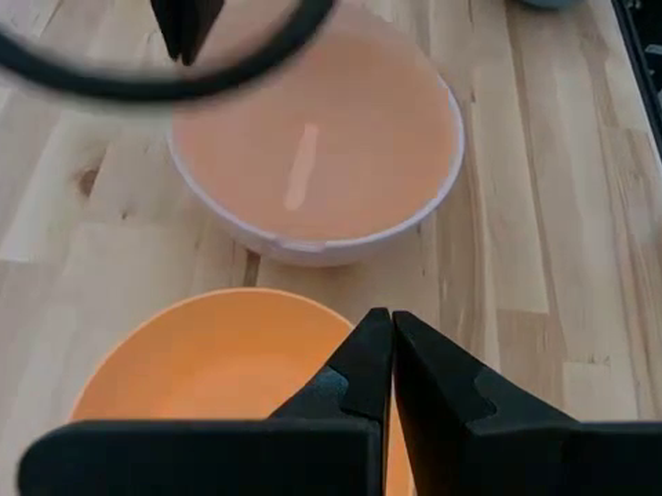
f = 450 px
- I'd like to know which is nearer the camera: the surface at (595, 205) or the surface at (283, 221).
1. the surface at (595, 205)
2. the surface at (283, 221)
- 2. the surface at (283, 221)
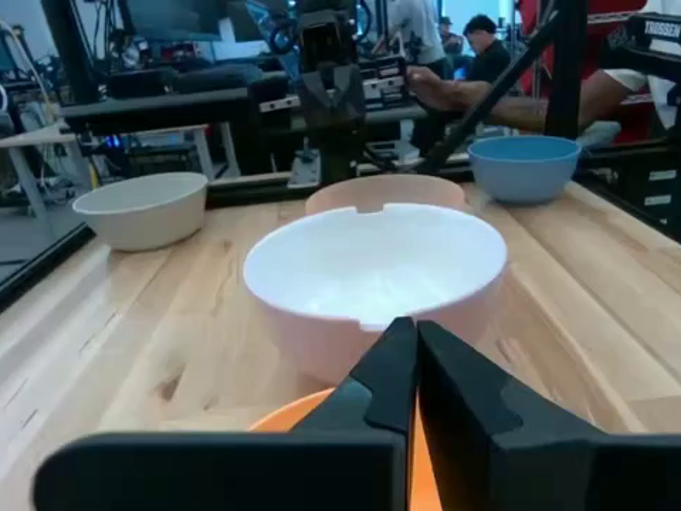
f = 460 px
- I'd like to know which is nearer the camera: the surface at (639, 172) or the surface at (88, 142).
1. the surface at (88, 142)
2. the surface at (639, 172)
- 2. the surface at (639, 172)
